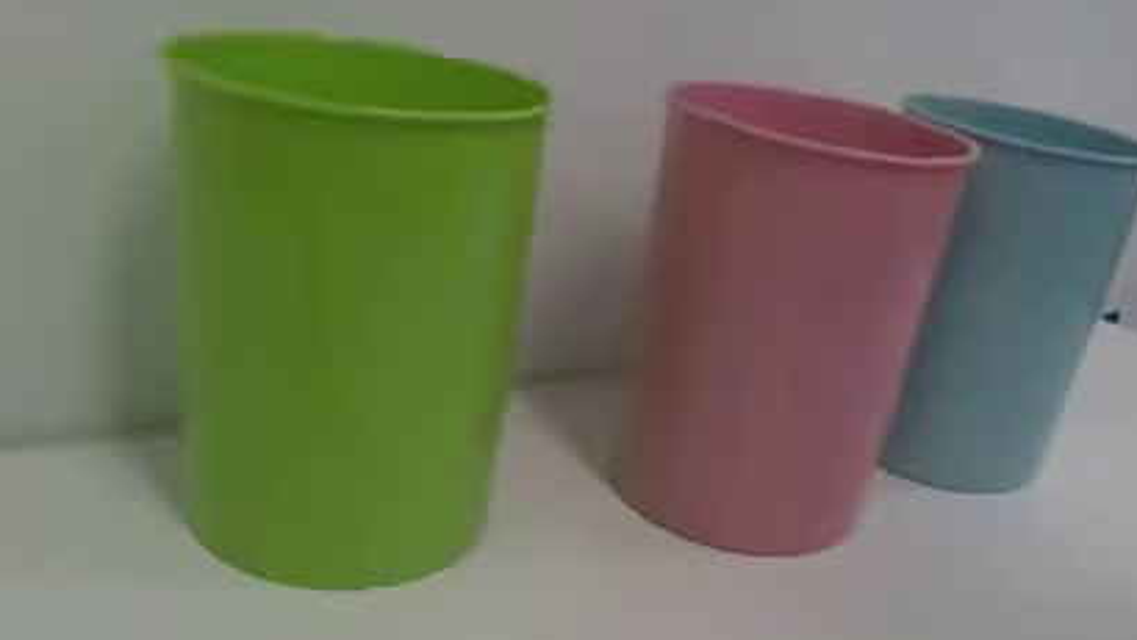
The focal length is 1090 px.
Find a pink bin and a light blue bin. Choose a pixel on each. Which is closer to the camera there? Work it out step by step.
Pink bin: at (788, 281), depth: about 52.4 cm
Light blue bin: at (1041, 225), depth: about 62.2 cm
Compare the depths: 52.4 < 62.2
Closer: pink bin
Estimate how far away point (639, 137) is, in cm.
69.4
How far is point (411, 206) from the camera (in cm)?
42.8
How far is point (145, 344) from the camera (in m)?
0.58
